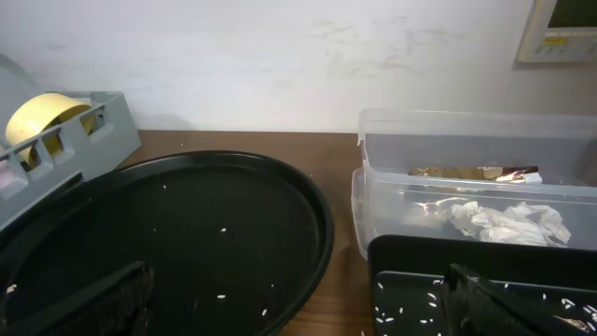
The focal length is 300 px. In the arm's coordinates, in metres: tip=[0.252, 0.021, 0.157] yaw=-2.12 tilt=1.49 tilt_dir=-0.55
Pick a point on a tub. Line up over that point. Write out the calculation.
Tub: pixel (485, 196)
Spot straight below the gripper: below the picture
Gap right in the picture ≈ 0.163 m
Gap up in the picture ≈ 0.151 m
Picture right, in the arm's axes = (cos(yaw), sin(yaw)) = (cos(-2.12), sin(-2.12)) = (-0.522, -0.853)
Picture up, in the arm's axes = (-sin(yaw), cos(yaw)) = (0.853, -0.522)
Move = gap right × picture right + gap up × picture up = 0.163 × (-0.522, -0.853) + 0.151 × (0.853, -0.522) = (0.044, -0.218) m
Target = tip + move = (0.252, 0.021) + (0.044, -0.218) = (0.296, -0.197) m
Length of the move = √(0.044² + (-0.218)²) = 0.222 m
Lined up before the move (within 0.02 m)? 0.222 ≥ 0.02, so no
